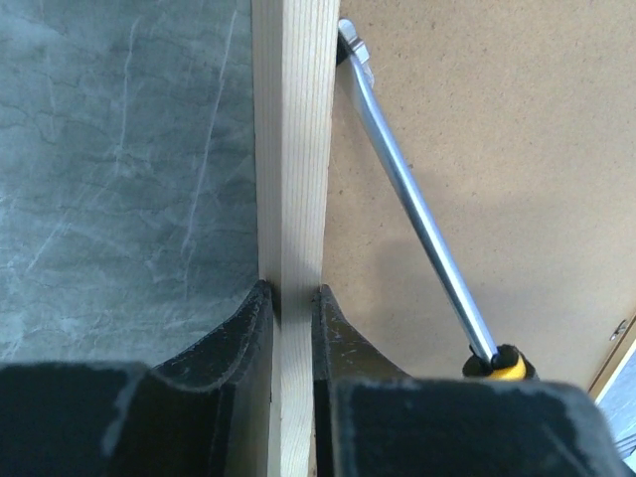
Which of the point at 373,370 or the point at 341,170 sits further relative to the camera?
the point at 341,170

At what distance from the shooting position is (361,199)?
0.478 ft

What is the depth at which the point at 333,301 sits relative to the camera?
12.4 centimetres

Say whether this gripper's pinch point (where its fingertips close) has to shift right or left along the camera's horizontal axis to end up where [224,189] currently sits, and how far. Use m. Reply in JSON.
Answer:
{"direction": "left", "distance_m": 0.021}

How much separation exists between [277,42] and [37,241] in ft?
0.266

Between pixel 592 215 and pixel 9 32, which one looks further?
pixel 592 215

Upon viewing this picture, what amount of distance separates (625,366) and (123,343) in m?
0.532

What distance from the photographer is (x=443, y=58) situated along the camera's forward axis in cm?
13.1

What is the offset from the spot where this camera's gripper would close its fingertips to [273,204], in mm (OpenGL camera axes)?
(-6, 28, 24)

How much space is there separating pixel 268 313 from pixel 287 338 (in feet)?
0.123

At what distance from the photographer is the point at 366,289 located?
0.564ft

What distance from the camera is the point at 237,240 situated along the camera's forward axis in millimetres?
142

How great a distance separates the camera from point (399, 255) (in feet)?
0.558

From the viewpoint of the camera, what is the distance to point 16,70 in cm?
9.2

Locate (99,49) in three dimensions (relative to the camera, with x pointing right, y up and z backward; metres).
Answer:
(-0.050, 0.043, -0.097)

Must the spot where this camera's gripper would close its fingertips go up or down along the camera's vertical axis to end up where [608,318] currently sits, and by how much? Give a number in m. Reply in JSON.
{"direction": "down", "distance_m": 0.042}

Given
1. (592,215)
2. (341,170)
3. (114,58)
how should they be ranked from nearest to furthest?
(114,58)
(341,170)
(592,215)

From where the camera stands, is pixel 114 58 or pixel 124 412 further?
pixel 114 58

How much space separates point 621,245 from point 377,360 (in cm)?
25.5

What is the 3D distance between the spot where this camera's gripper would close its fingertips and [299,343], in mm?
19

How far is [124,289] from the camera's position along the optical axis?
5.19 inches

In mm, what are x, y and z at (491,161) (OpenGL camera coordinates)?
(67, 30, -166)

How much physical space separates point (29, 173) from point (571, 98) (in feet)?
0.613

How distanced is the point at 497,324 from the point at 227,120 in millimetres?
193

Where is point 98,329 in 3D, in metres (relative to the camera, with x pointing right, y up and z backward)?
(-0.070, -0.029, -0.135)

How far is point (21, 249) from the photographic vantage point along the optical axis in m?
0.111

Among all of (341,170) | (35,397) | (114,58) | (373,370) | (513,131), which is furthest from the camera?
(513,131)
